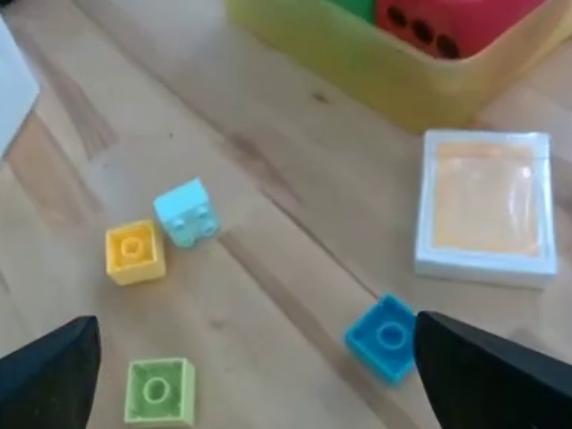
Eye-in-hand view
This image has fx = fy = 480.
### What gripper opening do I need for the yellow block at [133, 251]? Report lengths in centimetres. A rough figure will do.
The yellow block at [133, 251]: about 4 centimetres.

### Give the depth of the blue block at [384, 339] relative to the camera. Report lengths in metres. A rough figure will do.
Depth: 0.23 metres.

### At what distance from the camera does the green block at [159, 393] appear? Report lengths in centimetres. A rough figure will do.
It's 25 centimetres away.

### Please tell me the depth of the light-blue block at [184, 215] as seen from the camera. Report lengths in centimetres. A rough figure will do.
29 centimetres, roughly.

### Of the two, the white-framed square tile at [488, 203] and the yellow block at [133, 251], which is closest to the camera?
The white-framed square tile is closer to the camera.

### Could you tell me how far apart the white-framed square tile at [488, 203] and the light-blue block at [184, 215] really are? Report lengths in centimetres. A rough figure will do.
Just about 17 centimetres.

